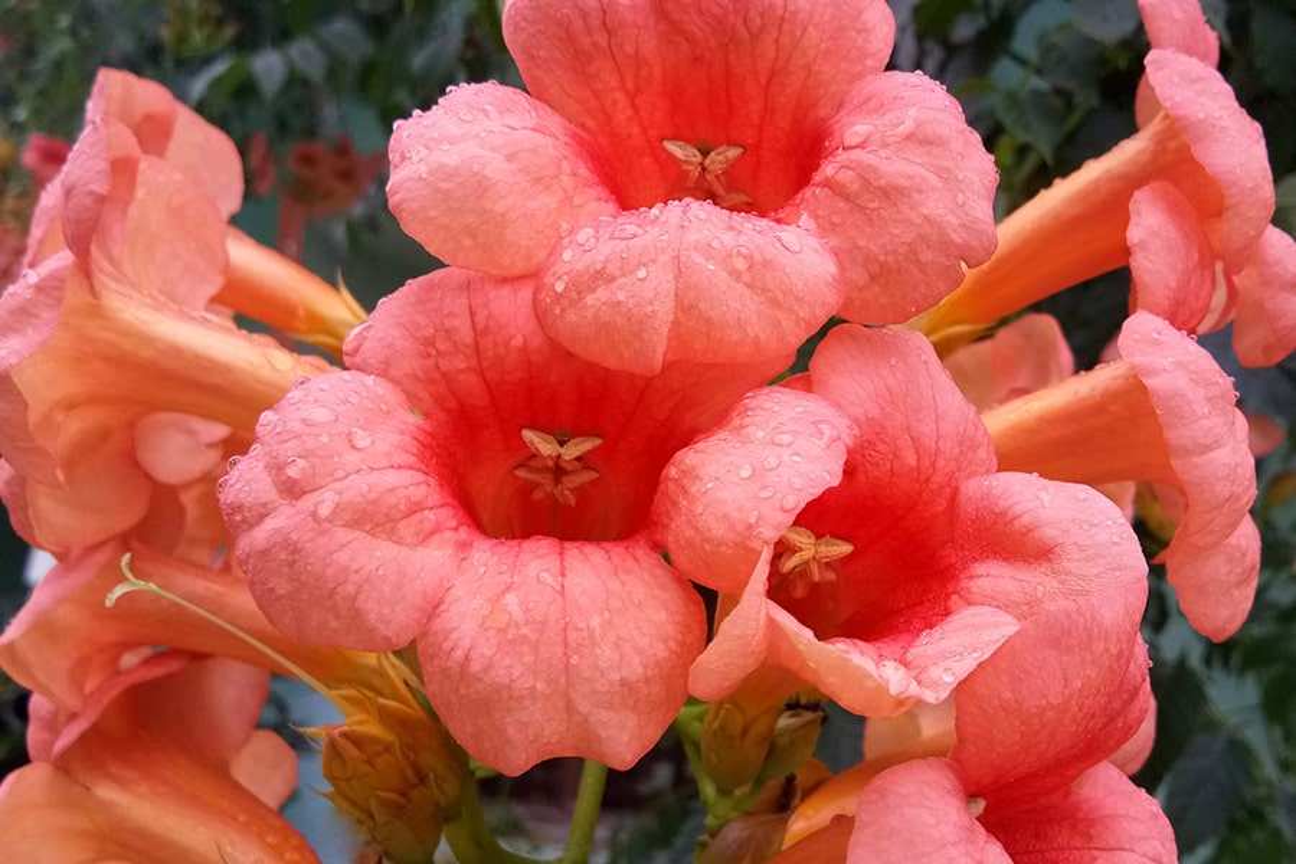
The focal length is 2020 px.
What's the end-to-end length of the flower petal at [1056, 635]? (in centimetres) Roughly is fine. About 3 cm.
The yellow stamen at [709, 169] or the flower petal at [1056, 635], farther from camera? The yellow stamen.
I'm curious how wide the orange flower tube pointing right at [285, 294] is. (in centimetres) Roughly is fine. About 1 cm.
Work out how far the yellow stamen at [709, 169] is from the orange flower tube pointing right at [285, 294]. (in centimetres) Roughly is fine. About 8 cm.
The thin green stem at [205, 617] — depth? (in centimetres) Roughly is fine. About 27 cm.
Could you work out the distance between the thin green stem at [205, 617] and the flower petal at [1056, 635]? (in centimetres) Roughly is fine. About 12 cm.
